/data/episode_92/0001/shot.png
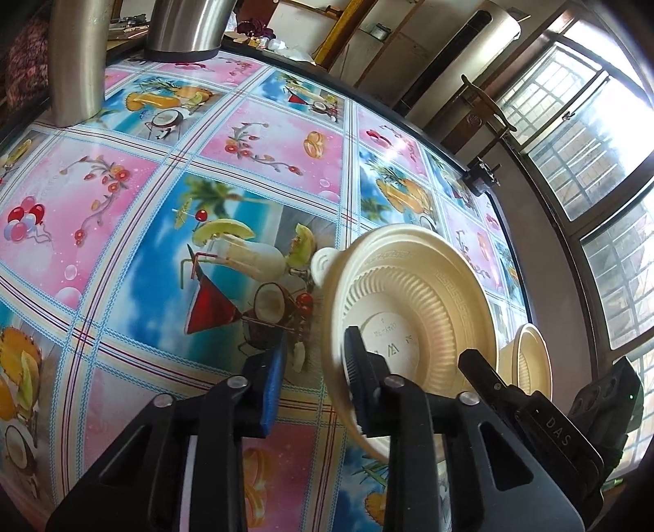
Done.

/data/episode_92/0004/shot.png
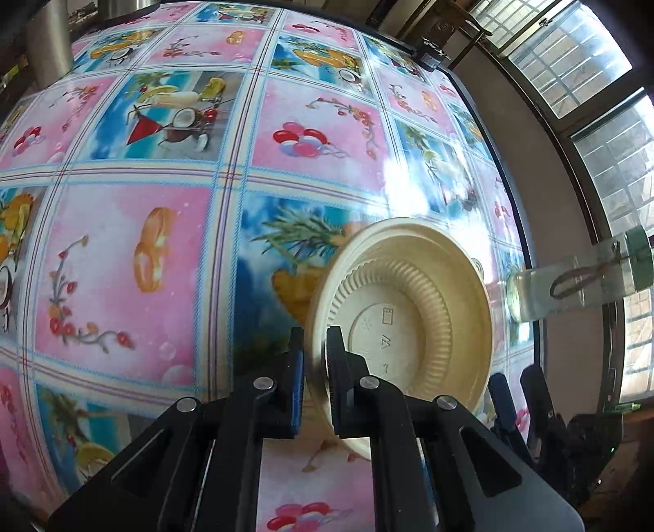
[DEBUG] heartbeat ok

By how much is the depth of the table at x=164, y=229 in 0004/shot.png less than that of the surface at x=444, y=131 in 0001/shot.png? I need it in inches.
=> 45.6
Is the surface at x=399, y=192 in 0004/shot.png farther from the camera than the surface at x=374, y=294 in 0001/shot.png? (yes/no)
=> yes
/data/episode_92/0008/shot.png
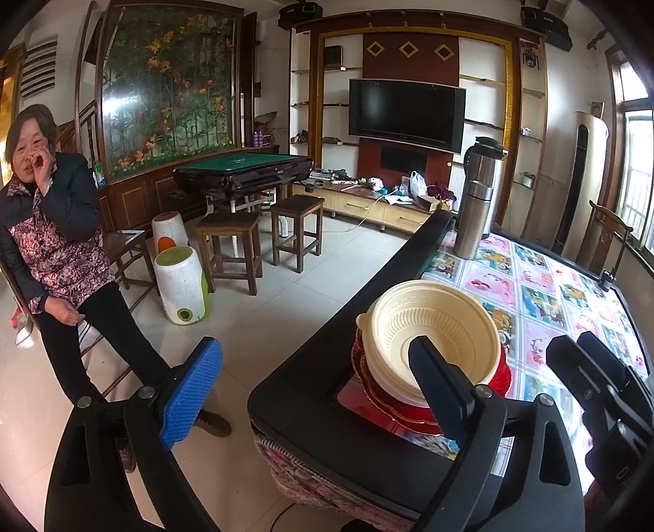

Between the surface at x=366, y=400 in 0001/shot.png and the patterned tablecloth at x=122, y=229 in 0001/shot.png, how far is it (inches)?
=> 6.3
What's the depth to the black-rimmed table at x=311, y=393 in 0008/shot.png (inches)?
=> 10.1
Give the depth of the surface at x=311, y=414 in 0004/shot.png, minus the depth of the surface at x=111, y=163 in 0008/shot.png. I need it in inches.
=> -65.1
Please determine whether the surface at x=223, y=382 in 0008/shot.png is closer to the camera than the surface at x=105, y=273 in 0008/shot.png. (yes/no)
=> no
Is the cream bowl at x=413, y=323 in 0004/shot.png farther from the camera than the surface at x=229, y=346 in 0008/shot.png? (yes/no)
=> no
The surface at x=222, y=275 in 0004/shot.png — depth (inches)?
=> 5.6
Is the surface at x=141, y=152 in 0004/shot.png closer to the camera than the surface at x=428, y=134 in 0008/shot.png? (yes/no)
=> yes
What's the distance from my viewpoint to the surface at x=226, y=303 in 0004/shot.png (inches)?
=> 5.4
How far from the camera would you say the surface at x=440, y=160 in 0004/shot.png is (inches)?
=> 10.1
